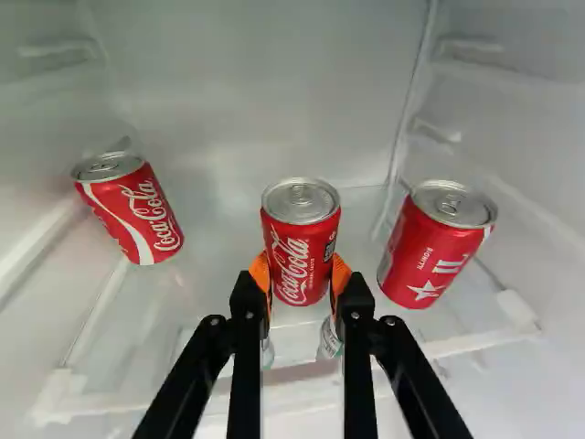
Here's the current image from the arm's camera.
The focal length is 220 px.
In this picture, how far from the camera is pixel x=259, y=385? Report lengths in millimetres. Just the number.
93
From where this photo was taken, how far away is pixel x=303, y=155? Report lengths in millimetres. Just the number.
330
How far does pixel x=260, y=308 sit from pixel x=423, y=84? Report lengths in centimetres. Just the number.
33.5
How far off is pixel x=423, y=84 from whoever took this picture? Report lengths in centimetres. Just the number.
28.1
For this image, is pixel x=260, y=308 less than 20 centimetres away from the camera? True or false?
true
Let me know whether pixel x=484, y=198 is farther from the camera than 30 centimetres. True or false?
false
